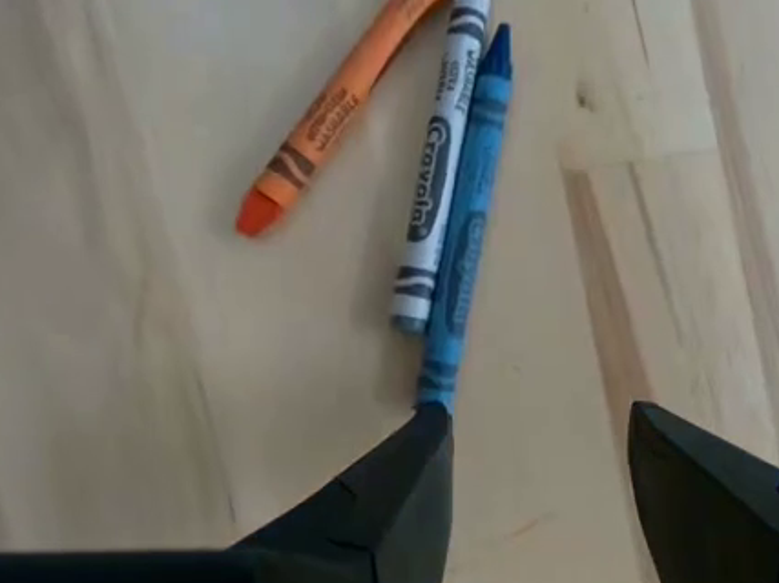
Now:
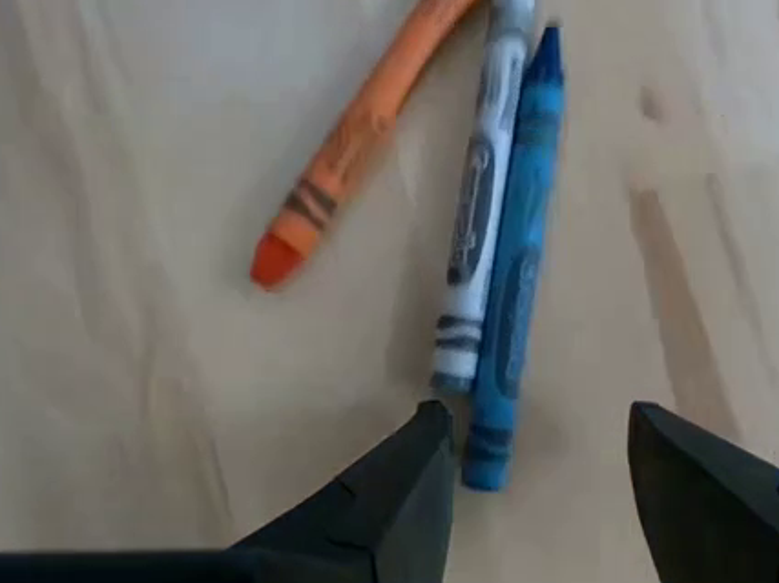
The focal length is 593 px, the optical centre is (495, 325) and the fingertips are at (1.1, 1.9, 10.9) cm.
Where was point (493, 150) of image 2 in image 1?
[449, 127]
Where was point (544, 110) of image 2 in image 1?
[494, 97]
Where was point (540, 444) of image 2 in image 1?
[482, 379]
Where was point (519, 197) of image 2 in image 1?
[470, 169]
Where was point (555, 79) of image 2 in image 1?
[505, 70]
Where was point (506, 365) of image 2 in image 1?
[454, 309]
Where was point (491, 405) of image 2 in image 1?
[441, 343]
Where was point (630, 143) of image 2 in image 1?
[566, 127]
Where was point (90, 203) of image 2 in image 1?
[93, 152]
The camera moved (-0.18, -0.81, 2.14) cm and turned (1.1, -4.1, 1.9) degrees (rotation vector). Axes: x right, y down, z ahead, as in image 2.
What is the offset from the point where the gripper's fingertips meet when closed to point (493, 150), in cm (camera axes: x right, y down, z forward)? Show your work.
In image 1: (449, 127)
Lens distortion: small
Without the rotation = (449, 127) rotated by (-1.1, 4.1, -1.9) degrees = (485, 141)
Disparity in y = 141 - 150 = -9 px, too small to triangulate
Depth ≈ 11.1 cm
Right of the camera = (x - centre x) × depth / focal length = (493 - 495) × 11.1 / 593 = 0.0 cm
Down from the camera = (y - centre y) × depth / focal length = (150 - 325) × 11.1 / 593 = -3.3 cm
Offset = (right, down, depth) - fingertips = (0.0, -3.3, 11.1) - (1.1, 1.9, 10.9) = (-1.1, -5.2, 0.2) cm
Would the fingertips close on that exact spot? no
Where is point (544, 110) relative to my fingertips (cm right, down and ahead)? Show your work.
In image 1: (494, 97)
Lens distortion: small
Without the rotation = (494, 97) rotated by (-1.1, 4.1, -1.9) degrees = (529, 109)
Disparity in x = 529 - 544 = -15 px
Pixels from centre = 529 - 495 = 34 px
Depth = (focal length × move right - pixels from centre × move ahead) / disparity = (593 × (-0.18) - 34 × 2.14) / (-15) = (-106.74 - 72.76) / (-15) = -179.5 / (-15) = 12.0 cm
Right of the camera = (x - centre x) × depth / focal length = (544 - 495) × 12.0 / 593 = 1.0 cm
Down from the camera = (y - centre y) × depth / focal length = (110 - 325) × 12.0 / 593 = -4.4 cm
Offset = (right, down, depth) - fingertips = (1.0, -4.4, 12.0) - (1.1, 1.9, 10.9) = (-0.1, -6.3, 1.1) cm
Would the fingertips close on that exact spot? no
